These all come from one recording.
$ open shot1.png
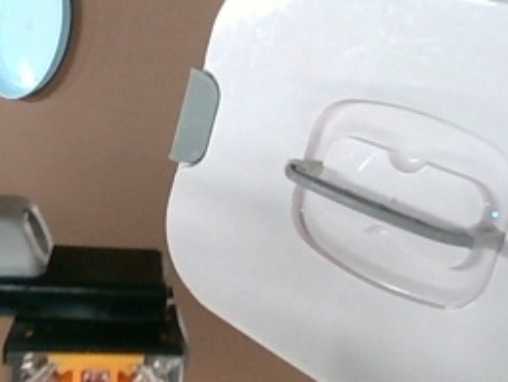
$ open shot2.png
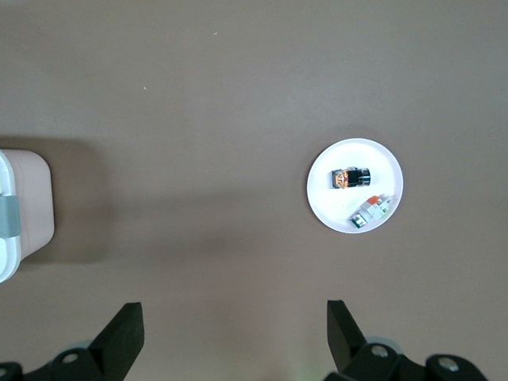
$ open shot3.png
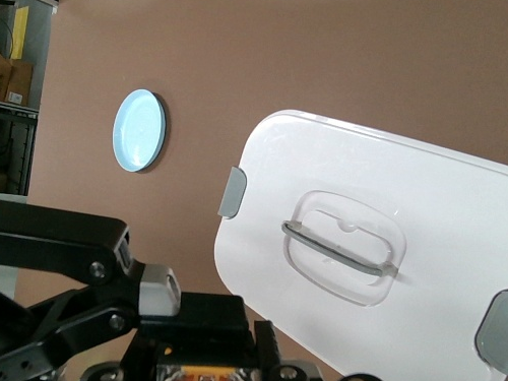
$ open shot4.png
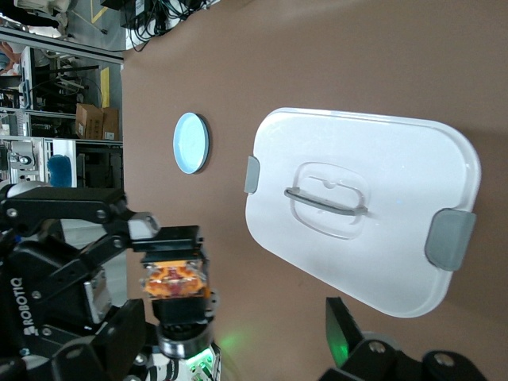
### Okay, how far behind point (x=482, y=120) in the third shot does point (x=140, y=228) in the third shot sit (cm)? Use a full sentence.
The distance from the camera to point (x=140, y=228) in the third shot exceeds that to point (x=482, y=120) in the third shot by 40.1 cm.

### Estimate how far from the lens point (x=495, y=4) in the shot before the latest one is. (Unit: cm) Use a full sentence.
The range from the camera to point (x=495, y=4) in the shot before the latest one is 47.5 cm.

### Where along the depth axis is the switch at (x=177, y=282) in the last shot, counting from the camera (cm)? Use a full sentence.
The camera sees the switch at (x=177, y=282) in the last shot at a depth of 16.2 cm.

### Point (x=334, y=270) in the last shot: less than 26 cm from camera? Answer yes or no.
No.

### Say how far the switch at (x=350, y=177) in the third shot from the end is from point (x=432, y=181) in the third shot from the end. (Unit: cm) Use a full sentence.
The Euclidean distance from the switch at (x=350, y=177) in the third shot from the end to point (x=432, y=181) in the third shot from the end measures 17.6 cm.

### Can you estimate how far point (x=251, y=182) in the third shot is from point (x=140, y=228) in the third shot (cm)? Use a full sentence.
Point (x=140, y=228) in the third shot and point (x=251, y=182) in the third shot sit about 47.8 cm from each other.

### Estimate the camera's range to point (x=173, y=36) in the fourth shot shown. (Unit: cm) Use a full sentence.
Point (x=173, y=36) in the fourth shot shown lies at roughly 101.4 cm from the camera.

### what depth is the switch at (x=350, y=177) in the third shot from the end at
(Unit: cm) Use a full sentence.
In camera coordinates, the switch at (x=350, y=177) in the third shot from the end has a depth of 58.1 cm.

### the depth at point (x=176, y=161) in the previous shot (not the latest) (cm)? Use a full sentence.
Point (x=176, y=161) in the previous shot (not the latest) has a depth from the camera of 81.1 cm.

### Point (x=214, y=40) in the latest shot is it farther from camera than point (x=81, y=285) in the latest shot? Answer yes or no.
Yes.

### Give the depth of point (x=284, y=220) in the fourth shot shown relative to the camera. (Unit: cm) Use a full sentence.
Point (x=284, y=220) in the fourth shot shown is at a depth of 49.0 cm.

